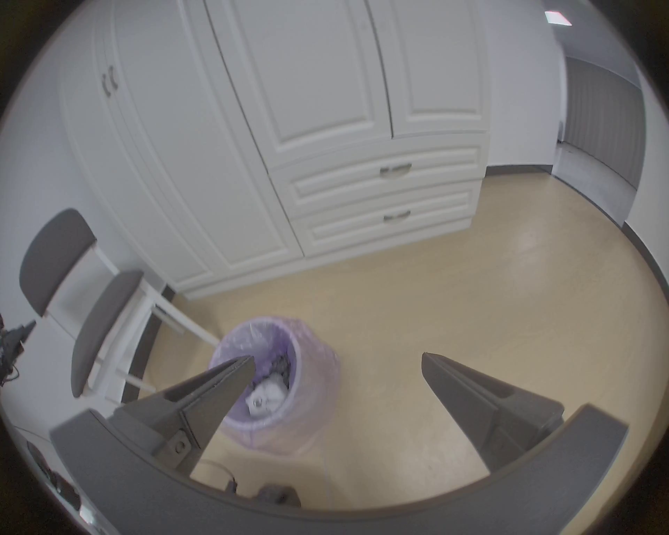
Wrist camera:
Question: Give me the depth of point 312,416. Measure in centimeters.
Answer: Looks like 27.3 centimeters.

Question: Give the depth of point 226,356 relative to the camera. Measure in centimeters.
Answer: 35.4 centimeters, roughly.

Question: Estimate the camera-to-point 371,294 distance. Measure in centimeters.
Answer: It's 64.8 centimeters away.

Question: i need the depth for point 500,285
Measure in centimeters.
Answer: Estimated at 51.8 centimeters.

